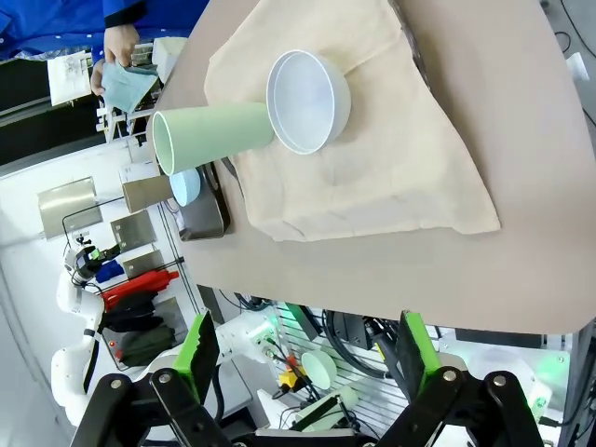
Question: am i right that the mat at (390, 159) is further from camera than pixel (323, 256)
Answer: no

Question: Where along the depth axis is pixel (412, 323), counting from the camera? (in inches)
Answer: 5.4

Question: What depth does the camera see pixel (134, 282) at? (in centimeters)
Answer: 381.1

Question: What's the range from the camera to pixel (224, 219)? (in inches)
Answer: 27.5

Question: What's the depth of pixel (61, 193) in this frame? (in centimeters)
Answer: 351.3

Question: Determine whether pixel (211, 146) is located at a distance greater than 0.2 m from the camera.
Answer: yes

